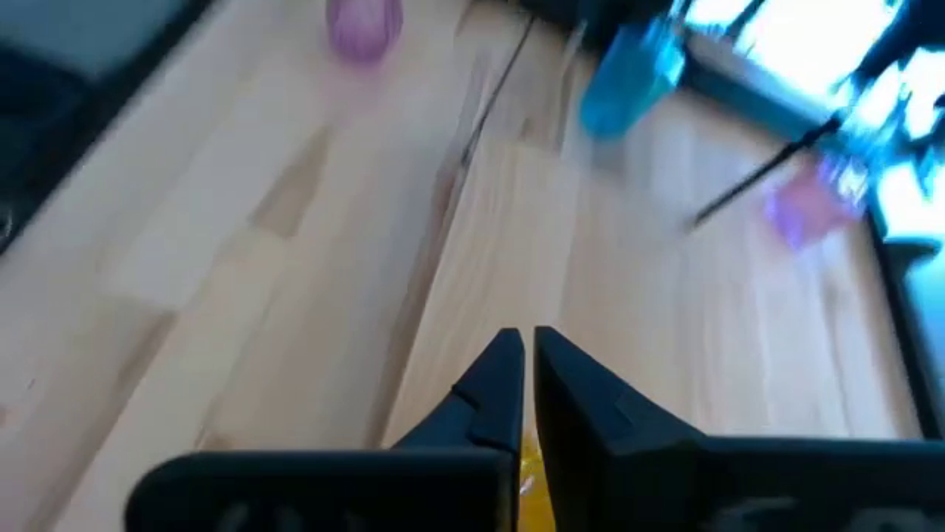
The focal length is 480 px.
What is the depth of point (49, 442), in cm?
23.3
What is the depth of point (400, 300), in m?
0.330
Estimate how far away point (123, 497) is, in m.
0.234
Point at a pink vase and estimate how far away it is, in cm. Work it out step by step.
Pixel: (365, 21)
Opposite edges: (330, 31), (399, 31)
Apparent size = 399 − 330 = 69 px
Physical size ≈ 5.5 cm
Depth = focal length × physical size ÷ apparent size = 480 × 5.5 ÷ 69 = 38.3 cm
